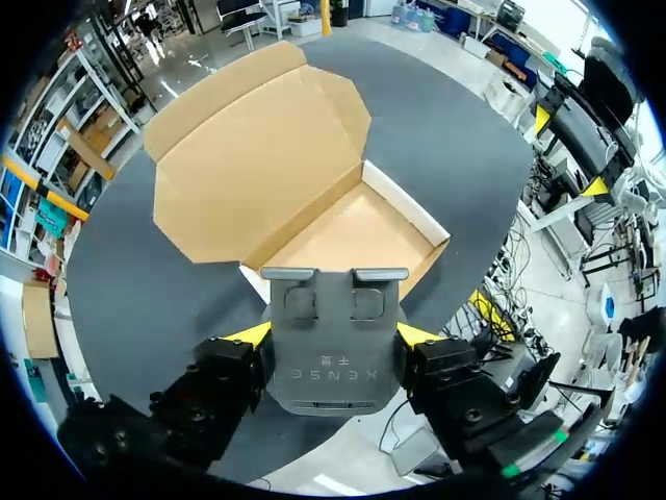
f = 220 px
depth from camera for point (175, 352)
Roughly is fine. Spell it out. -> Twenty-two centimetres
camera to the phone stand at pixel (333, 367) distance pls
Roughly is fine. Spell it out. -> Nine centimetres
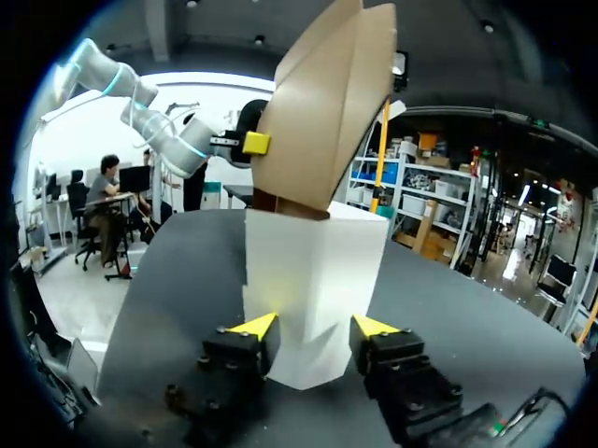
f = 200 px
depth from camera for point (244, 193)
Roughly is fine. Spell it out. -> One hundred forty-two centimetres
camera to point (440, 102) distance pls
Roughly is fine. Spell it out. -> Two hundred four centimetres
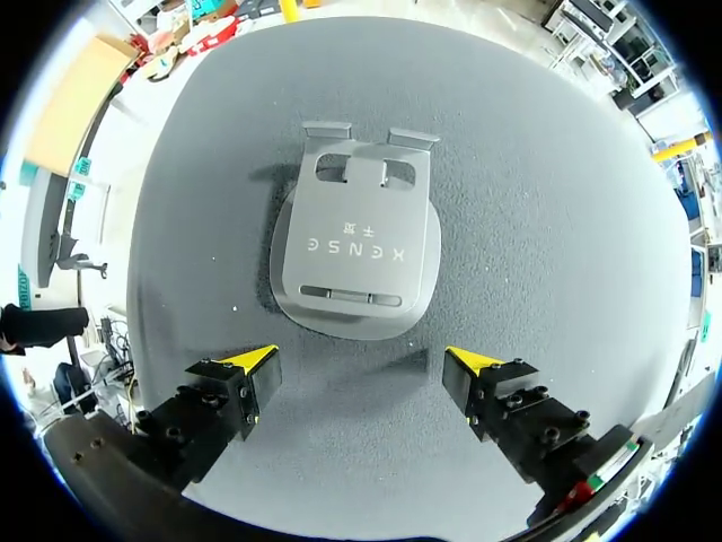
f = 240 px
depth from camera for the grey metal phone stand at pixel (355, 254)
Roughly is fine. Spell it out. -> Ten centimetres
camera to point (272, 436) distance pls
Roughly is fine. Spell it out. -> Eleven centimetres
